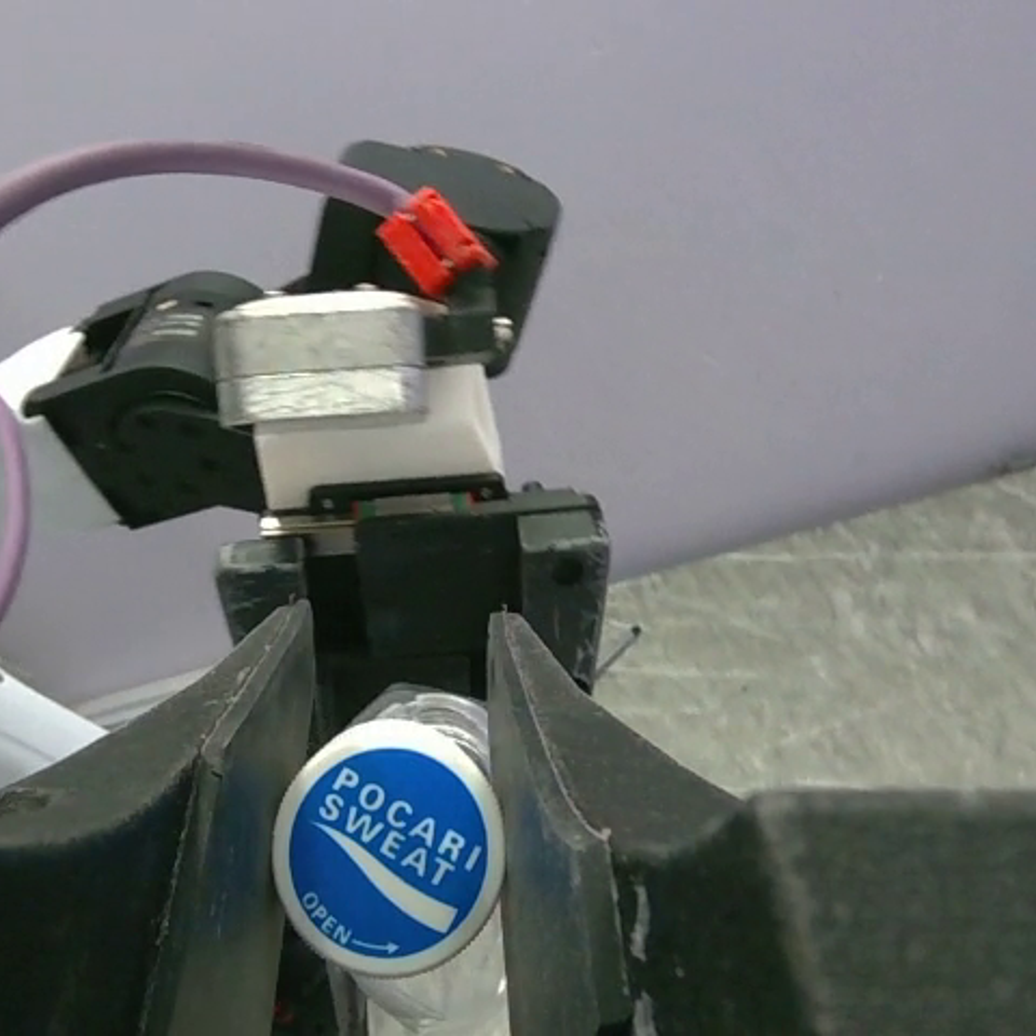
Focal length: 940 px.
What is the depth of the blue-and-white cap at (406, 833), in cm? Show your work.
Physical size ≈ 2.9 cm
Endpoints: (303, 937), (475, 765)
Apparent size = √((475 - 303)² + (937 - 765)²) = 243 px
Distance from the camera = focal length × physical size / apparent size = 940 × 2.9 / 243 = 11.2 cm
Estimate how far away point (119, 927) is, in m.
0.065
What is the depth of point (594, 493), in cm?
77.4
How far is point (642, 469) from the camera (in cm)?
76.5
